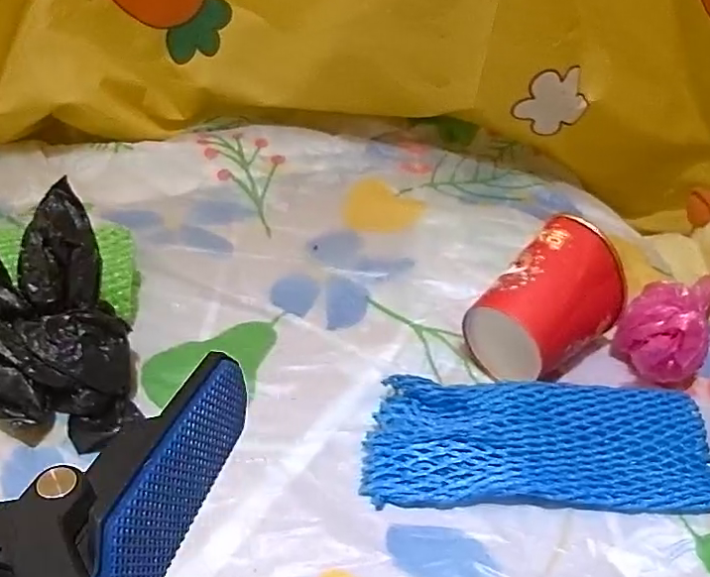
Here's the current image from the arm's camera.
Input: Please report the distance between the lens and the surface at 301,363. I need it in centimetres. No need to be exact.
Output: About 32cm.
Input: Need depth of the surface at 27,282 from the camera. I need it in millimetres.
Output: About 257mm.
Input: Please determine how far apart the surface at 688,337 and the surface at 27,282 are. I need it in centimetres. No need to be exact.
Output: About 34cm.
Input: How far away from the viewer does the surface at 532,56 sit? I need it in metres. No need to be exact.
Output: About 0.41m.
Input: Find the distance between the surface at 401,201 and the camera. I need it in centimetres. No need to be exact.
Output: About 45cm.
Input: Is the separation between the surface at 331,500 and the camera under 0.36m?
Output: Yes.
